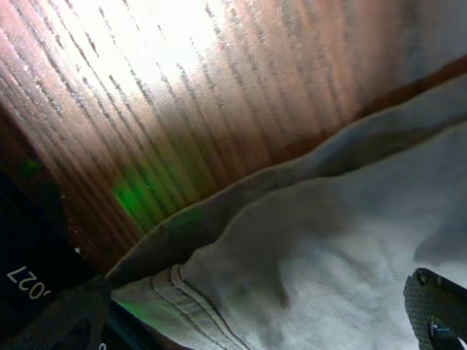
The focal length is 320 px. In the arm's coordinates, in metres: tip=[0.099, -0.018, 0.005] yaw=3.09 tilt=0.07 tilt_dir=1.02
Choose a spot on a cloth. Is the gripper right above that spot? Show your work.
Cloth: at (272, 268)
Going straight down, the gripper lands at: (255, 259)
Error right in the image ~ 0.005 m
Error up in the image ~ -0.005 m
Image right, in the arm's axes = (cos(yaw), sin(yaw)) = (cos(3.09), sin(3.09)) = (-0.999, 0.052)
Image up, in the arm's axes = (-sin(yaw), cos(yaw)) = (-0.052, -0.999)
Move = error right * image right + error up * image up = 0.005 * (-0.999, 0.052) + (-0.005) * (-0.052, -0.999) = (-0.005, 0.005) m
New position = tip + move = (0.099, -0.018) + (-0.005, 0.005) = (0.094, -0.013) m
Length of the move = sqrt((-0.005)**2 + 0.005**2) = 0.007 m
Lined up (within 0.02 m)? 0.007 < 0.02, so yes
